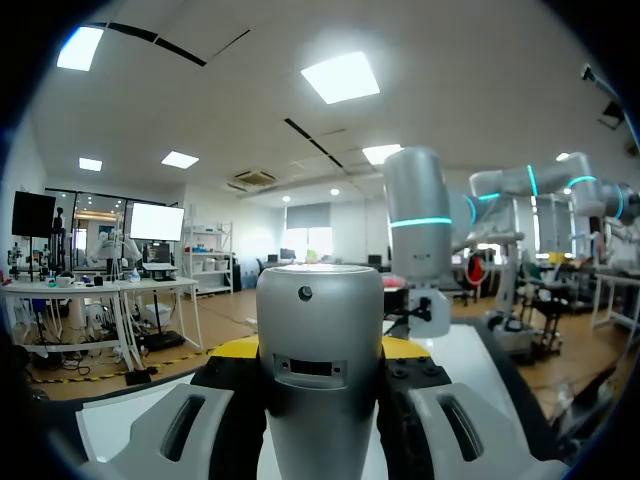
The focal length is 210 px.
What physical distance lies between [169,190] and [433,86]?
5698 mm

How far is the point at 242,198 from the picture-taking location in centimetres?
523.3

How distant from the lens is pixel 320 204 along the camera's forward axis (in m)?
5.540

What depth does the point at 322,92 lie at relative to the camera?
1677mm

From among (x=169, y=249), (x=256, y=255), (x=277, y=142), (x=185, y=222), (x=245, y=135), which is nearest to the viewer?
(x=169, y=249)

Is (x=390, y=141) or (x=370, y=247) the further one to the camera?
(x=370, y=247)

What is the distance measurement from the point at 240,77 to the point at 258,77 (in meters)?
0.179

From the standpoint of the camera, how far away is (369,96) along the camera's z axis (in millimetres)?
1797

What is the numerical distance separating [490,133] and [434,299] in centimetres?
318.5

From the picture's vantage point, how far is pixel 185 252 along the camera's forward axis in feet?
12.715

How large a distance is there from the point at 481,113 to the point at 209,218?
556.8 centimetres

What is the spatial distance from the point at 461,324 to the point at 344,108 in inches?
93.29

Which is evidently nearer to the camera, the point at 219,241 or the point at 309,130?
the point at 309,130

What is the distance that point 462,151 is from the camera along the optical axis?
2.624 metres

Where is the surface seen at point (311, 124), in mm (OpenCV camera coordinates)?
(-170, -1574, 2387)

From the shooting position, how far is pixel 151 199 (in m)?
3.873

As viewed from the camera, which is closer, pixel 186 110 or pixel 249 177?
pixel 186 110

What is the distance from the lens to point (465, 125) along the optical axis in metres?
1.966

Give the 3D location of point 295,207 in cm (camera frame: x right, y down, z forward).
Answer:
(-81.4, -110.9, 578.9)

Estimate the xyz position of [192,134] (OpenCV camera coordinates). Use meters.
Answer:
(-1.840, -1.572, 2.217)

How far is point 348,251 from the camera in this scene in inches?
207.76

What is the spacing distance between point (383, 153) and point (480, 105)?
179.9 centimetres

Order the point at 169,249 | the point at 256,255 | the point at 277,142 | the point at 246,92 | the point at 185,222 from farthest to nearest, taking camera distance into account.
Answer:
the point at 256,255 > the point at 185,222 > the point at 277,142 > the point at 169,249 > the point at 246,92
